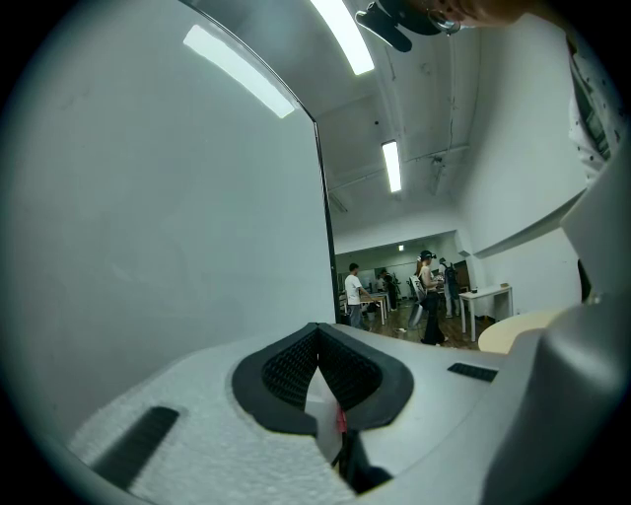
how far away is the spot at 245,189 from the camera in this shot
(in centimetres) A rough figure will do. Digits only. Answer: 15
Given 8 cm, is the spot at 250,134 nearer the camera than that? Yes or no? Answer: No.
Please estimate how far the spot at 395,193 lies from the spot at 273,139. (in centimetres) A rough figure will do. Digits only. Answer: 401
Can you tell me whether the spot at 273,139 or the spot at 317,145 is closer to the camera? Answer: spot at 273,139
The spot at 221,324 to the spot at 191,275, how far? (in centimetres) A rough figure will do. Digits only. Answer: 5
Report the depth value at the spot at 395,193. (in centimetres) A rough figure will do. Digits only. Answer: 338
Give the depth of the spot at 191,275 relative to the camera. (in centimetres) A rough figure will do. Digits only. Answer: 9
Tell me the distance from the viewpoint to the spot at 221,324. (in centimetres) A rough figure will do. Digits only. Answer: 10
